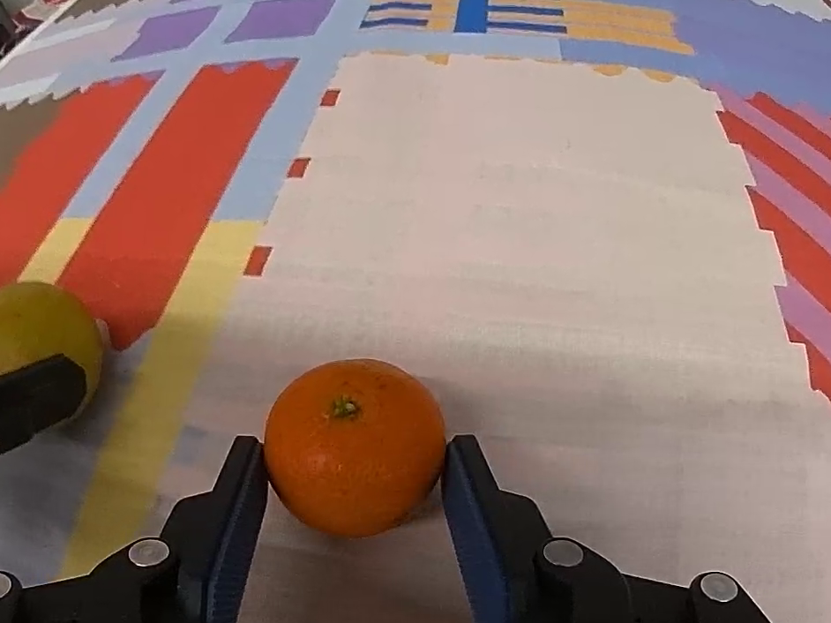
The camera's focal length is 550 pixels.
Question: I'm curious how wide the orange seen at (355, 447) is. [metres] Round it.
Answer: 0.04 m

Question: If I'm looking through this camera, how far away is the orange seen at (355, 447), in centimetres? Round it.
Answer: 11 cm

